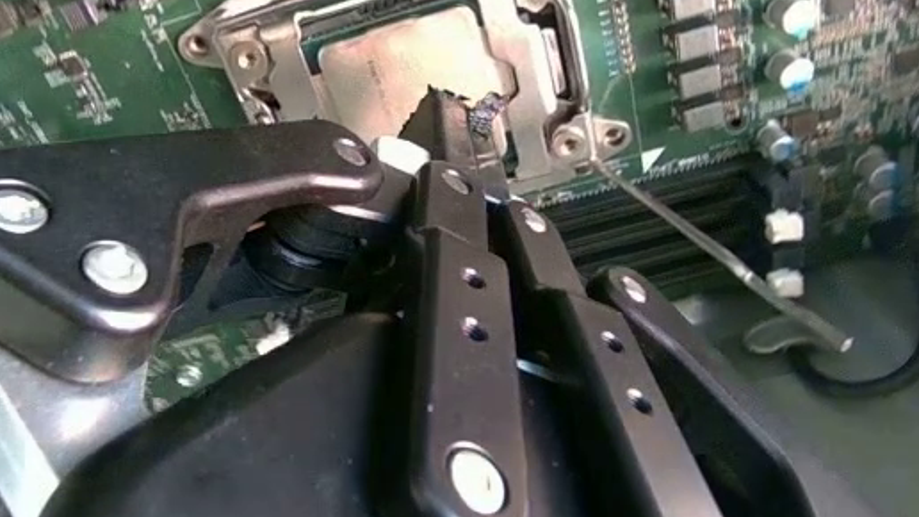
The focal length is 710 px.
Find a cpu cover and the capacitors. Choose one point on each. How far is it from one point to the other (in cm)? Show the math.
Cpu cover: pixel (494, 0), depth ≈ 16.0 cm
Capacitors: pixel (788, 15), depth ≈ 16.2 cm
Difference in the image plane ≈ 6.9 cm
Depth difference = 16.2 - 16.0 = 0.2 cm
Straight-line distance = √(difference in the image plane² + depth difference²) = √(6.9² + 0.2²) = 6.9 cm
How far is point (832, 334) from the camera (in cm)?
19.2
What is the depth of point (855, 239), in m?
0.206
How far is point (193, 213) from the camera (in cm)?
8.6
